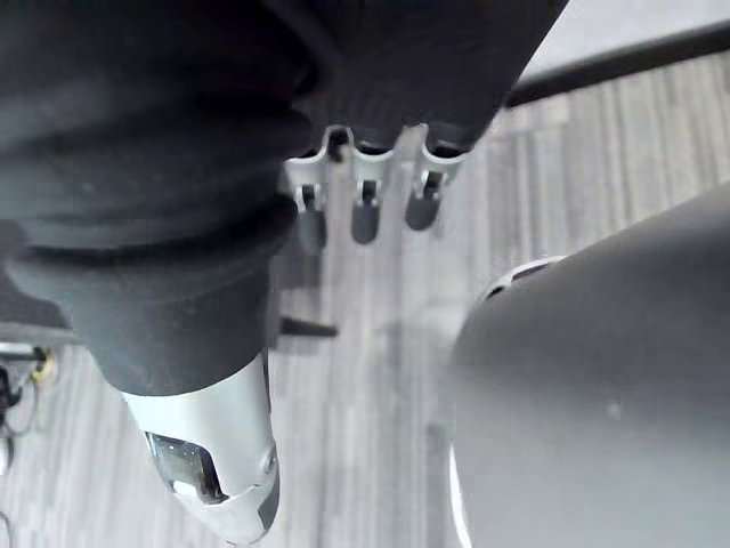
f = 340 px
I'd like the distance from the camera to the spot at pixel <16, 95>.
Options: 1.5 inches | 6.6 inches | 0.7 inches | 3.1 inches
1.5 inches

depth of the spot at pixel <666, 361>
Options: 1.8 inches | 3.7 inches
3.7 inches

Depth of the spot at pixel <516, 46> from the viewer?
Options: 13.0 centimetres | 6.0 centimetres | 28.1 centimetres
6.0 centimetres

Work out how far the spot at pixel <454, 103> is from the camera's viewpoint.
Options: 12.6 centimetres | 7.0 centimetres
7.0 centimetres

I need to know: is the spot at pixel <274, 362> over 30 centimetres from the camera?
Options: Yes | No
Yes

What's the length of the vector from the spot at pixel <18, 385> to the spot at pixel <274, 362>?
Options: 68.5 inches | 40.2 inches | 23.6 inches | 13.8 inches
40.2 inches

